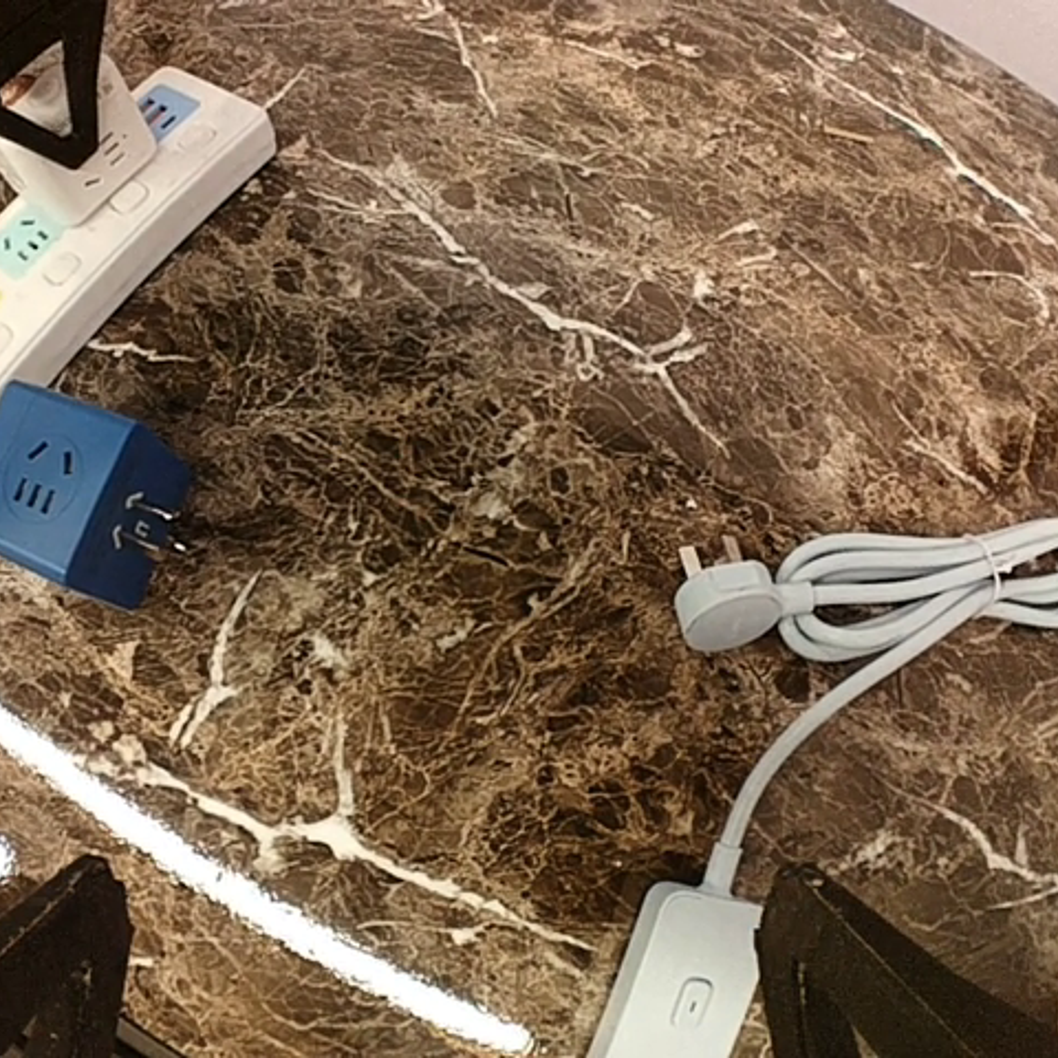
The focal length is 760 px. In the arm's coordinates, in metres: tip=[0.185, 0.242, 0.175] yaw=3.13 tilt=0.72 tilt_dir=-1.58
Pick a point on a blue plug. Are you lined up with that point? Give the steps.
Blue plug: at (71, 490)
Going straight down, the gripper lands at: (447, 806)
Gap right in the picture ≈ -0.120 m
Gap up in the picture ≈ 0.098 m
Picture right, in the arm's axes = (cos(yaw), sin(yaw)) = (cos(3.13), sin(3.13)) = (-1.000, 0.012)
Picture up, in the arm's axes = (-sin(yaw), cos(yaw)) = (-0.012, -1.000)
Move = gap right * picture right + gap up * picture up = -0.120 * (-1.000, 0.012) + 0.098 * (-0.012, -1.000) = (0.119, -0.099) m
Target = tip + move = (0.185, 0.242) + (0.119, -0.099) = (0.304, 0.143) m
Distance to move = sqrt(0.119^2 + (-0.099)^2) = 0.155 m
Lined up (within 0.02 m)? 0.155 >= 0.02, so no
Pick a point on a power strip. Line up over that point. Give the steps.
Power strip: at (36, 287)
Going straight down, the gripper lands at: (447, 806)
Gap right in the picture ≈ -0.173 m
Gap up in the picture ≈ 0.199 m
Picture right, in the arm's axes = (cos(yaw), sin(yaw)) = (cos(3.13), sin(3.13)) = (-1.000, 0.012)
Picture up, in the arm's axes = (-sin(yaw), cos(yaw)) = (-0.012, -1.000)
Move = gap right * picture right + gap up * picture up = -0.173 * (-1.000, 0.012) + 0.199 * (-0.012, -1.000) = (0.171, -0.201) m
Target = tip + move = (0.185, 0.242) + (0.171, -0.201) = (0.356, 0.041) m
Distance to move = sqrt(0.171^2 + (-0.201)^2) = 0.264 m
Lined up already (within 0.02 m)? 0.264 >= 0.02, so no
